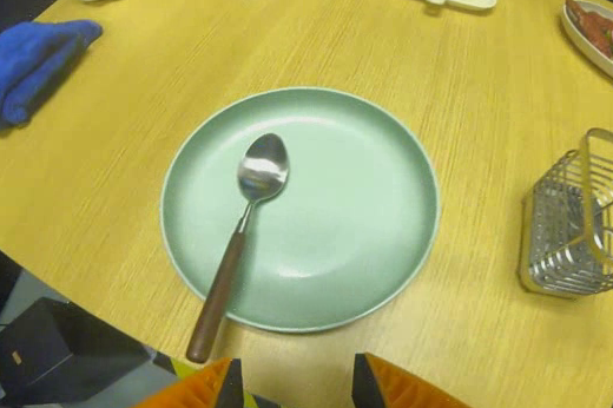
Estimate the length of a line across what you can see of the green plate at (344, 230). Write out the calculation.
True size ≈ 20.7 cm
Edges: (160, 209), (439, 209)
Size in pixels = 439 - 160 = 279 px
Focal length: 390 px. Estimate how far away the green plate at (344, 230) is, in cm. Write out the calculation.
Depth = focal length × true size / size in pixels = 390 × 20.7 / 279 = 28.9 cm
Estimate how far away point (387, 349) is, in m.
0.247
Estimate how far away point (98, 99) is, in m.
0.381
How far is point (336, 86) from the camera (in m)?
0.353
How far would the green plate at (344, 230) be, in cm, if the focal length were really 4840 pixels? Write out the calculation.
Depth = focal length × true size / size in pixels = 4840 × 20.7 / 279 = 359.1 cm
